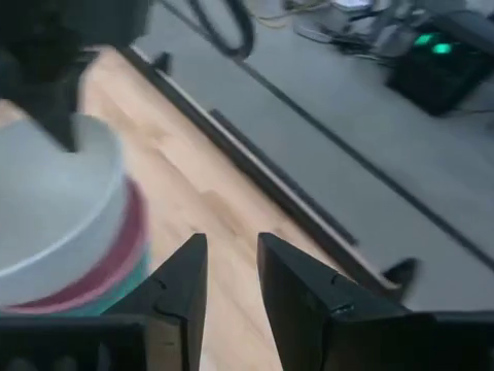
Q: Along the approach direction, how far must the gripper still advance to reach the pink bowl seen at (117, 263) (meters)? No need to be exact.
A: Roughly 0.11m.
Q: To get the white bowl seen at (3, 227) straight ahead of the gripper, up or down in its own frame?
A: Move down.
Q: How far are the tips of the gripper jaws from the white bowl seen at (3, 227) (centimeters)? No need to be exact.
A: It measures 25cm.
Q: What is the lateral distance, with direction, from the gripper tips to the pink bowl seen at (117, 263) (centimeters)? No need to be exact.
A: I'd say 7cm to the left.
